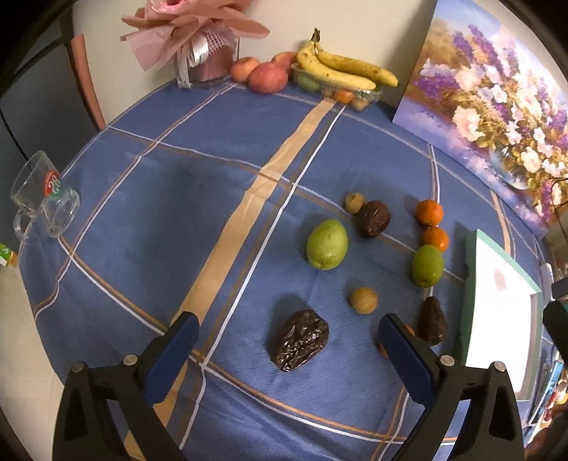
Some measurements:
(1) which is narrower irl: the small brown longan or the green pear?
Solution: the small brown longan
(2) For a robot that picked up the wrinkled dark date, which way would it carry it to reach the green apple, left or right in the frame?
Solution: right
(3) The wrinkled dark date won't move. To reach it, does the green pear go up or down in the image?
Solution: down
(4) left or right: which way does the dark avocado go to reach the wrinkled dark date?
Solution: left
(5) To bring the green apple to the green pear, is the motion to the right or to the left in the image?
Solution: left
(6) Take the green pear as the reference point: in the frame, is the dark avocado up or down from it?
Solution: down
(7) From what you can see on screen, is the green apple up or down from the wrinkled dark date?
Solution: up
